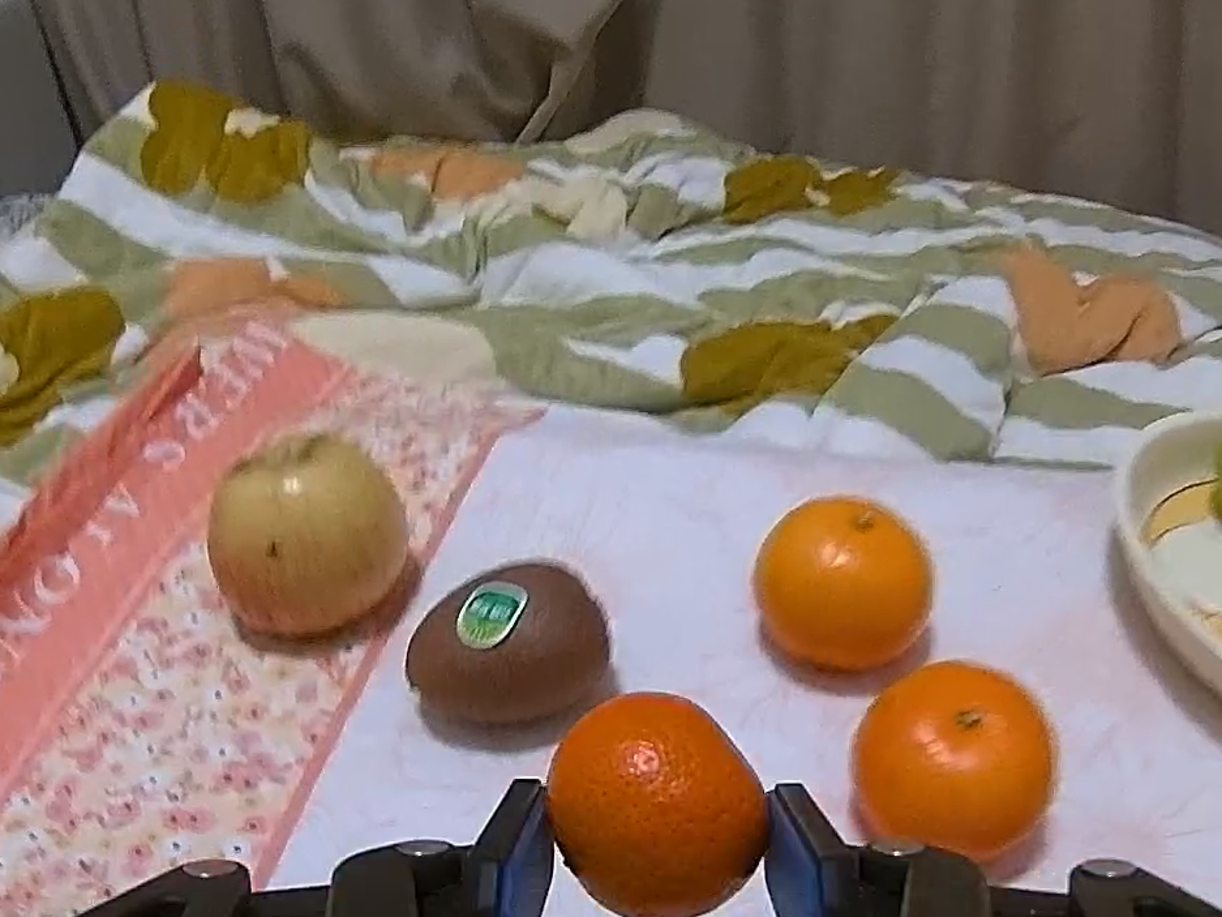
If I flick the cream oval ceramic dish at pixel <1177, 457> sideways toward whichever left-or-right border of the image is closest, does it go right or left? right
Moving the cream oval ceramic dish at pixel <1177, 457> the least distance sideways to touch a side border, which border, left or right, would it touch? right
